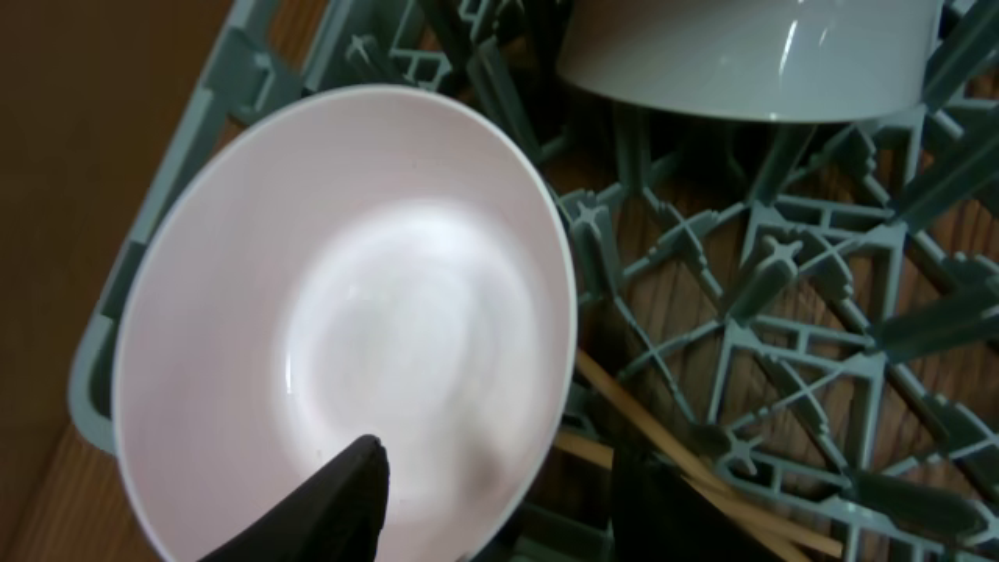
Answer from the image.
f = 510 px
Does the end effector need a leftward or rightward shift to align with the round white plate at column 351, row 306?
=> left
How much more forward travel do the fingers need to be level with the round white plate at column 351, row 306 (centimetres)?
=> 7.4
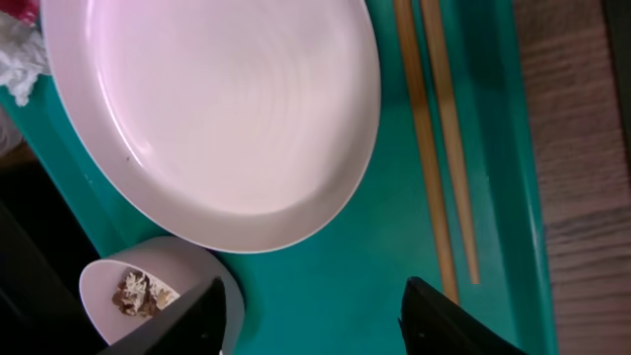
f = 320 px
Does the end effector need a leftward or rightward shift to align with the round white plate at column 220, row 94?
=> left
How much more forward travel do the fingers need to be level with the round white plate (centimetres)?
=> 10.1
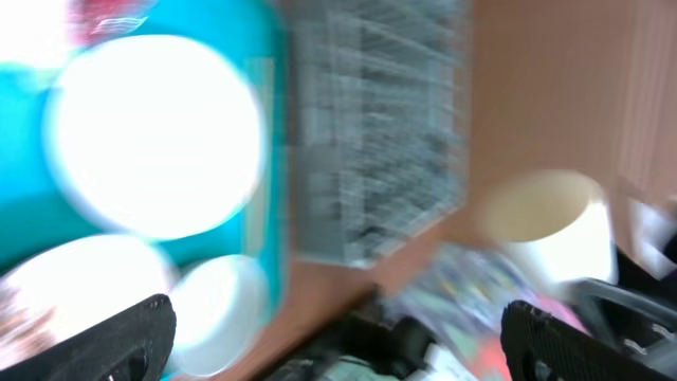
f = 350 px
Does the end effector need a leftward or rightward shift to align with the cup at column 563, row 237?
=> right
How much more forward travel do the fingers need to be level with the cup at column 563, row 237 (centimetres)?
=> 18.7
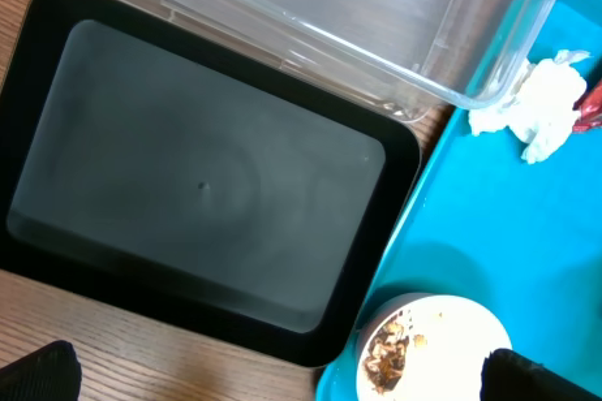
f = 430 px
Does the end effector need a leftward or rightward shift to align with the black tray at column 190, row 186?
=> left
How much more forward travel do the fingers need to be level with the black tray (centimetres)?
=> 22.3
